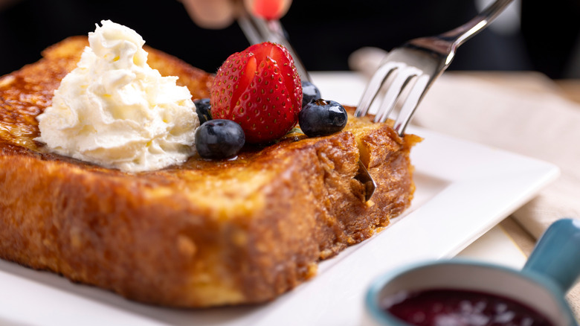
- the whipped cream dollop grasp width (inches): 1.8
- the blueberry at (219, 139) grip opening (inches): 0.6
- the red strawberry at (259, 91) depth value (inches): 10.3
